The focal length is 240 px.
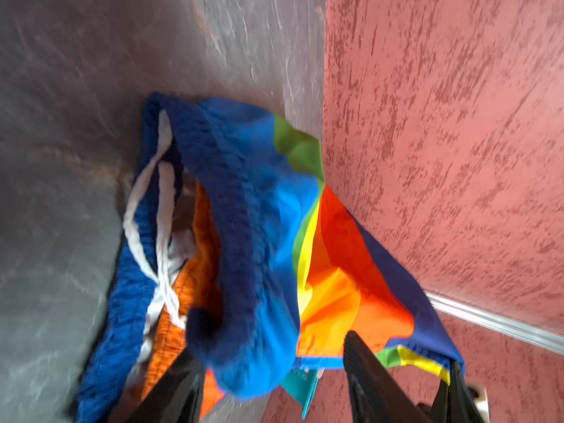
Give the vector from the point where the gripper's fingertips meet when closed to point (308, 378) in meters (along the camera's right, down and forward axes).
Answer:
(0.050, 0.229, 0.334)

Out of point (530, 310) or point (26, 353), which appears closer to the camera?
point (26, 353)

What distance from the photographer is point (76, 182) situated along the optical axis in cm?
10.1

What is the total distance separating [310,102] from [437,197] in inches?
13.52

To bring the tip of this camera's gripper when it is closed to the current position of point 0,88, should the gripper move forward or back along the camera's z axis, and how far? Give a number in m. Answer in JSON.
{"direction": "back", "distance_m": 0.020}

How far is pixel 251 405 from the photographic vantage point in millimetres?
483

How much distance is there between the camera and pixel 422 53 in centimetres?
34.4

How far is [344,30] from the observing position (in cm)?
36.4

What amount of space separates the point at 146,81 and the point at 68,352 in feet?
0.43

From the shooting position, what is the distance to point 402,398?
0.211ft

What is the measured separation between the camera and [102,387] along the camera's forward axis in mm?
129

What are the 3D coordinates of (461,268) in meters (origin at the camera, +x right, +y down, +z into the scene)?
(0.475, 0.141, 0.642)

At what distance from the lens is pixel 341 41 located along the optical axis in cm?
37.6

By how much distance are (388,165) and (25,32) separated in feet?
1.72

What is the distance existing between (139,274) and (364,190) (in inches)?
21.02

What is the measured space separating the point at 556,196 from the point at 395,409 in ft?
1.82

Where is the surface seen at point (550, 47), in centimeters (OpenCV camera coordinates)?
(31.9, -18.3, 29.0)

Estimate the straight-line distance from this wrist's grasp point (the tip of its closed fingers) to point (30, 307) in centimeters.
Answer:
10.3

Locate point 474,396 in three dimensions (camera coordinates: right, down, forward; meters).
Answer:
(0.261, 0.234, 0.329)

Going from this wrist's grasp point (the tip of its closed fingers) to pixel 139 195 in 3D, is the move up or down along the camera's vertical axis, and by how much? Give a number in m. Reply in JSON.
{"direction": "up", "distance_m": 0.058}

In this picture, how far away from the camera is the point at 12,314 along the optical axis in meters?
0.09

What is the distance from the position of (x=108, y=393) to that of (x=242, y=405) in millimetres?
367

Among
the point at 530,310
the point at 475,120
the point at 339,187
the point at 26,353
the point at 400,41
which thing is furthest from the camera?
the point at 530,310

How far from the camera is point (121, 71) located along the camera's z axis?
0.350 ft

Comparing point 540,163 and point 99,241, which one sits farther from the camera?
point 540,163

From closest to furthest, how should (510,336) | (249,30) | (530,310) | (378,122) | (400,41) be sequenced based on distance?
(249,30), (400,41), (378,122), (530,310), (510,336)

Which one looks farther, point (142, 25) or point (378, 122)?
point (378, 122)
